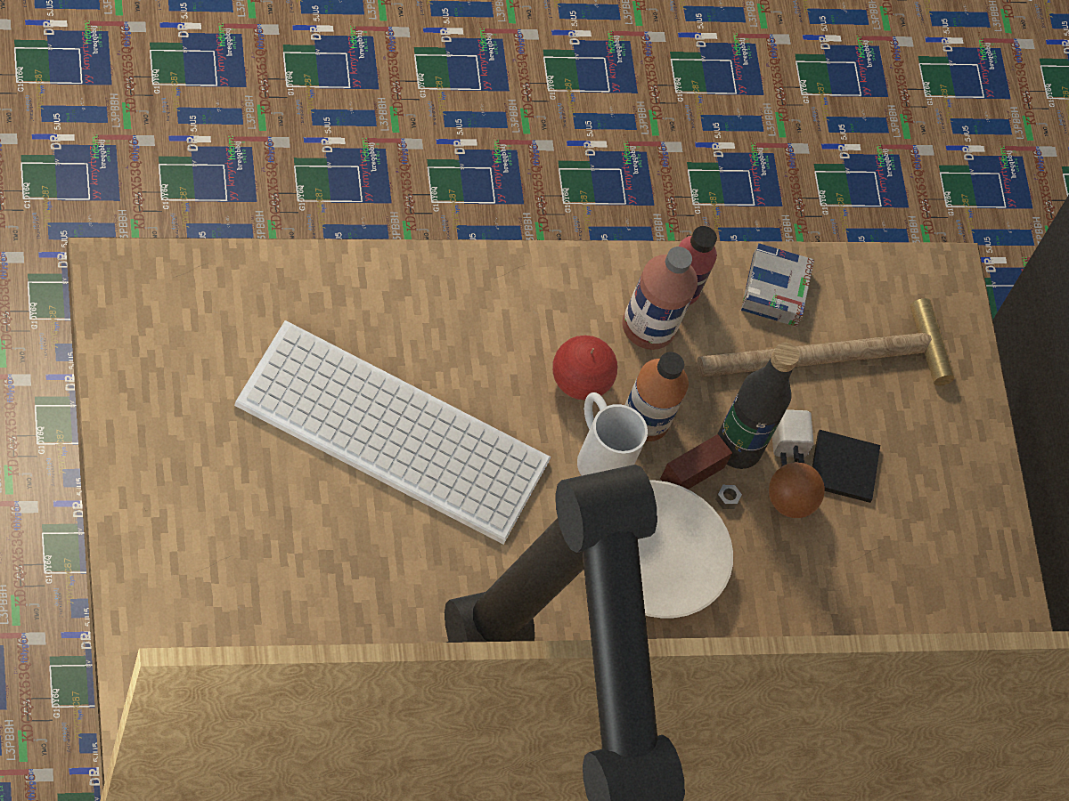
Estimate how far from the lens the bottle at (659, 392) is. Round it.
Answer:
approximately 4.5 m
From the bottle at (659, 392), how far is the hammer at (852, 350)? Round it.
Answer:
approximately 0.3 m
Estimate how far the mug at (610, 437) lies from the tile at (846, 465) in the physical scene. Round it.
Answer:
approximately 0.3 m
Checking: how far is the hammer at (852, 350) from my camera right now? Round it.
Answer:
approximately 4.6 m
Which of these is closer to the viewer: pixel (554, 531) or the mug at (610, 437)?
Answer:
pixel (554, 531)
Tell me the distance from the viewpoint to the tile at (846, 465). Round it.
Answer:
approximately 4.6 m
